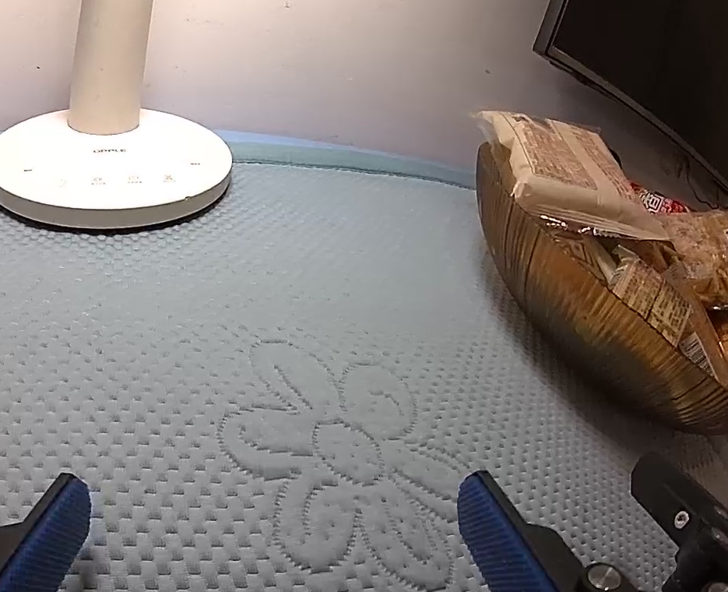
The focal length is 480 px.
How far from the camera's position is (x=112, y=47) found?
0.236 meters

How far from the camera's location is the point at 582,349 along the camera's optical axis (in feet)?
0.715

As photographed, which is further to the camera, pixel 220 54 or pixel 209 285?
pixel 220 54

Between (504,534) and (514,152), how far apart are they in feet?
0.747

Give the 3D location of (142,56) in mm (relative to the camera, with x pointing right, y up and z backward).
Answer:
(-133, 159, -258)

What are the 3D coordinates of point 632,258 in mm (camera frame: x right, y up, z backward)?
(140, 23, -221)

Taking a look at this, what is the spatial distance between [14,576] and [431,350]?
20.1cm

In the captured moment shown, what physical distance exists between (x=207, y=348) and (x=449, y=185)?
299 millimetres

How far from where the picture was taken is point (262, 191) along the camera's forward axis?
0.982 ft

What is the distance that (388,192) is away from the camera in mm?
361

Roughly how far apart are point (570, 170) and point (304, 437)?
204 mm

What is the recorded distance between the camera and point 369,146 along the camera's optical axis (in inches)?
18.14

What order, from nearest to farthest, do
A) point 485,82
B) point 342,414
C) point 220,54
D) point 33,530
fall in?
point 33,530 < point 342,414 < point 220,54 < point 485,82

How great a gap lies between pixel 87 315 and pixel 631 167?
729mm

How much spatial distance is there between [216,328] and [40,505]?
0.119 meters

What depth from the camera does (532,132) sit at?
0.893 ft

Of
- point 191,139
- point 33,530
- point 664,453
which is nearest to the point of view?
point 33,530

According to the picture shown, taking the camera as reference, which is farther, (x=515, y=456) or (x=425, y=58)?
(x=425, y=58)

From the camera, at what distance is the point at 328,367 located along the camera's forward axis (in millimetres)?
199

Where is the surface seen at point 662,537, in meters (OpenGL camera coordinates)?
(0.159, -0.113, -0.187)

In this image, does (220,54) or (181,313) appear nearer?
(181,313)

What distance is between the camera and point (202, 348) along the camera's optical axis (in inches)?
7.14

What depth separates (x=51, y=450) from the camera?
12.2 centimetres
